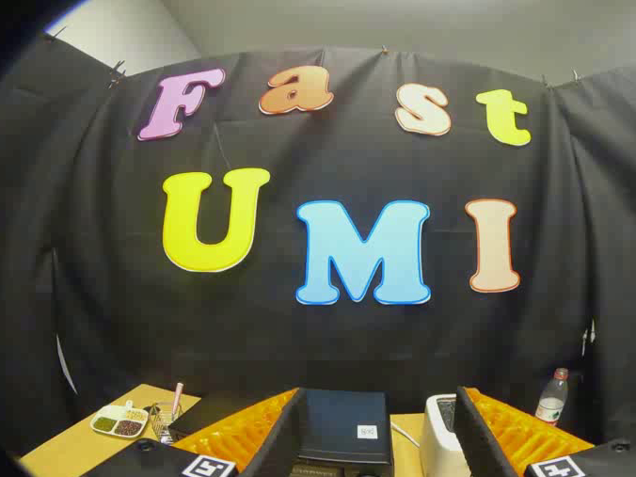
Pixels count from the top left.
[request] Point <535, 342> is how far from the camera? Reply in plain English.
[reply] Maybe 68.2 centimetres.
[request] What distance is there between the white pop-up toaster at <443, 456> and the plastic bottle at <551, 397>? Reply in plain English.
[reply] Best guess: 31.4 centimetres.
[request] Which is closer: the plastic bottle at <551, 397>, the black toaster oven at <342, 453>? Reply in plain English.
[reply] That would be the black toaster oven.
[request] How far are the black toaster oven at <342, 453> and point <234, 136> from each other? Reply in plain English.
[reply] Estimated: 87.9 centimetres.
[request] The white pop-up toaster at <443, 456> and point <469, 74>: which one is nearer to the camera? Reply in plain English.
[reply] The white pop-up toaster at <443, 456> is nearer the lens.
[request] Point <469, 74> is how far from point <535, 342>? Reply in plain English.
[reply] Estimated: 113.9 centimetres.
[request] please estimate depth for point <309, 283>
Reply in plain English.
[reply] 76.0 centimetres or so.
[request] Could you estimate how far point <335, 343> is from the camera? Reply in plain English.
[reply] 73.4 centimetres or so.
